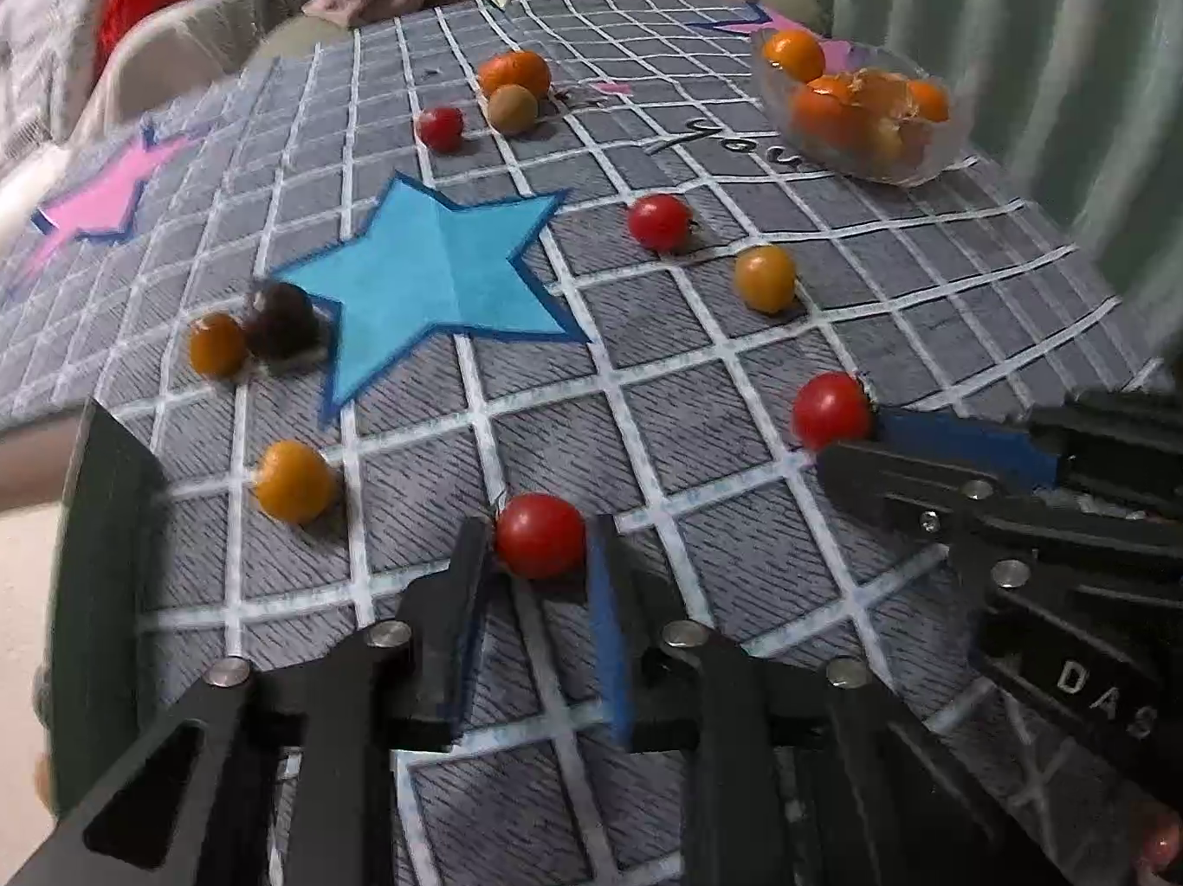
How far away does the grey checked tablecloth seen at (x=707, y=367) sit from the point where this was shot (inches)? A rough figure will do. 6 in
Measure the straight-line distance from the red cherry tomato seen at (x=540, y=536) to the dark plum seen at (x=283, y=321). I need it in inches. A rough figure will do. 4 in
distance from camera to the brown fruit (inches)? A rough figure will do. 9 in
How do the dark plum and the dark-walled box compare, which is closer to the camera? The dark-walled box
